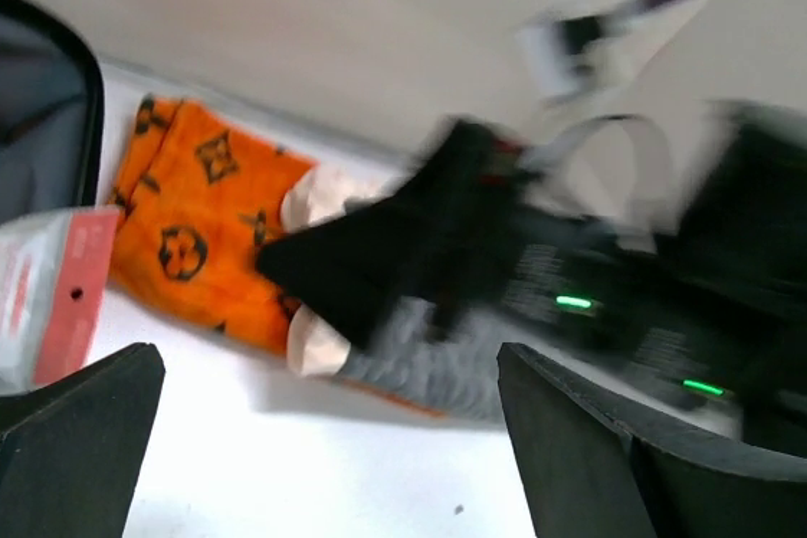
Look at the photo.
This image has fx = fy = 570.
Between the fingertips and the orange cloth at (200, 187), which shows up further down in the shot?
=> the fingertips
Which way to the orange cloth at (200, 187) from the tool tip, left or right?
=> left
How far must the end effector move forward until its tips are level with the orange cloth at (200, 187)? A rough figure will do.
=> 35 centimetres
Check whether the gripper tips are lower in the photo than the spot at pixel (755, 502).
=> no
